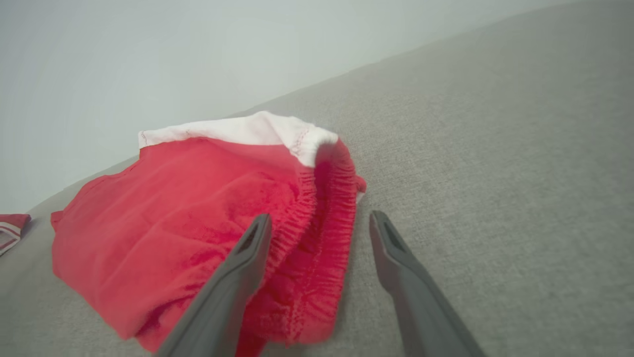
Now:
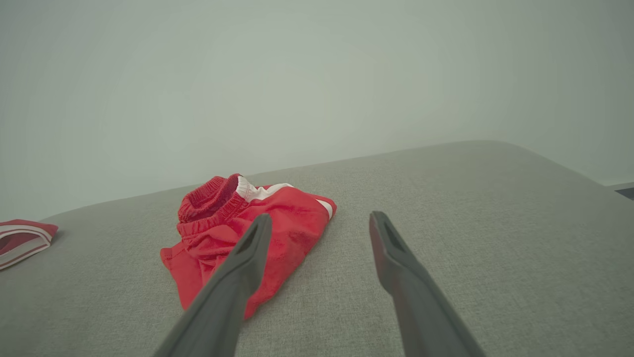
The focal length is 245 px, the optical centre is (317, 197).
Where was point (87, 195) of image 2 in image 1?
[84, 172]
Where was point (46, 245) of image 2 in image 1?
[16, 239]
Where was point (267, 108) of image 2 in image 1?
[249, 17]
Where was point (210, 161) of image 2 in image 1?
[198, 108]
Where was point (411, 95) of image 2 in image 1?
out of view
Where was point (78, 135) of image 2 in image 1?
[47, 106]
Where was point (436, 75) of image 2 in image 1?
out of view
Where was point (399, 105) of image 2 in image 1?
out of view
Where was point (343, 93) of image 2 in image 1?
out of view
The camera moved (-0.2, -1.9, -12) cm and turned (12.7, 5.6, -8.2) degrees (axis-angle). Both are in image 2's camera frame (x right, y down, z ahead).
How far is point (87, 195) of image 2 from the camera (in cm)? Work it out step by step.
In image 1: (84, 172)
Lens distortion: too large to triangulate
Depth by eye ~ 72.4 cm
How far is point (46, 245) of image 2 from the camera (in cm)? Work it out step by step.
In image 1: (16, 239)
Lens distortion: too large to triangulate
Depth by eye ~ 37.1 cm
